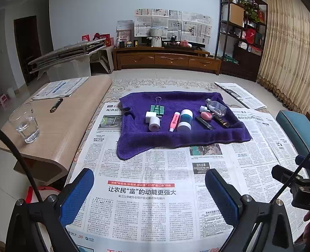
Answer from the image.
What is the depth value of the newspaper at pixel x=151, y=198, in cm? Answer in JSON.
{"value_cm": 22.5}
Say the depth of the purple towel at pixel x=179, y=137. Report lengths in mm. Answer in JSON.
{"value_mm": 310}
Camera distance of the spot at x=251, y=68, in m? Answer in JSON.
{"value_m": 2.064}
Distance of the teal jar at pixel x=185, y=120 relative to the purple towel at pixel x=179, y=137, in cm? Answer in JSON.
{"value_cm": 6.1}
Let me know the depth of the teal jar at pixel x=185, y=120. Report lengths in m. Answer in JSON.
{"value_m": 0.348}
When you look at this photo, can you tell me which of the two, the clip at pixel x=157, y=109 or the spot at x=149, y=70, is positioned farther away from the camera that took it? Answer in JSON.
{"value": "spot at x=149, y=70"}
